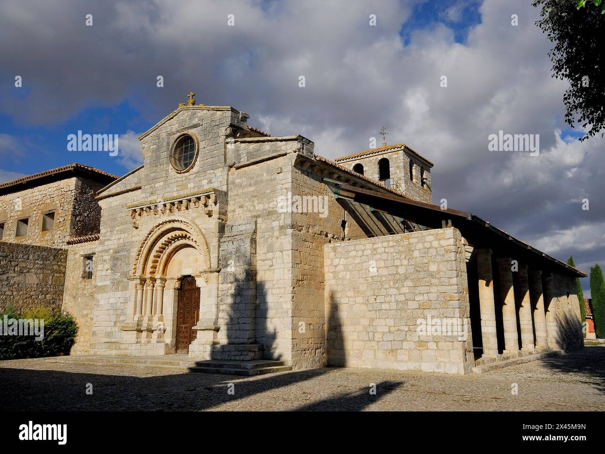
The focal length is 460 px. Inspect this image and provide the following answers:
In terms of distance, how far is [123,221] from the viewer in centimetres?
1688

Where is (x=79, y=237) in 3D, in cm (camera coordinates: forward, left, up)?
(2038, 985, -45)

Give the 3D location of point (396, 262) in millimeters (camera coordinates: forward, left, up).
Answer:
(12500, -2560, -966)

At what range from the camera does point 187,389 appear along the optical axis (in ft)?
28.9

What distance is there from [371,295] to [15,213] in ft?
62.4

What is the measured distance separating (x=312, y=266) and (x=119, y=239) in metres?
7.74

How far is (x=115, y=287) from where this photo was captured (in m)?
16.4

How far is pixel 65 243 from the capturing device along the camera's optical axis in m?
20.0

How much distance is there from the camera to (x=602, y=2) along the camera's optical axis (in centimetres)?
605

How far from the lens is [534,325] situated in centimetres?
1950

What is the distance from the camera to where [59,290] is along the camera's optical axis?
763 inches

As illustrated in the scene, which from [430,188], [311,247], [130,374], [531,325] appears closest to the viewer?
[130,374]

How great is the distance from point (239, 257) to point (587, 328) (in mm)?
40520

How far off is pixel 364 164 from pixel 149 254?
1341cm

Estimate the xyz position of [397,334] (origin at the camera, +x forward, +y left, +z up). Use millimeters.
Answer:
(12227, -2516, -2839)

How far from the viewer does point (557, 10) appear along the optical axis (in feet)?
30.5

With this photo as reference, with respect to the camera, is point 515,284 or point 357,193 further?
point 515,284

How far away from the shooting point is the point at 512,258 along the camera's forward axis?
16515 millimetres

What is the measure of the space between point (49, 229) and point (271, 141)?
13373 mm

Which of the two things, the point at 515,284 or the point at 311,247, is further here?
the point at 515,284

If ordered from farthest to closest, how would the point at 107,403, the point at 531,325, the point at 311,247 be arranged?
1. the point at 531,325
2. the point at 311,247
3. the point at 107,403

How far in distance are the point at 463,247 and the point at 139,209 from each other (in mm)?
10657
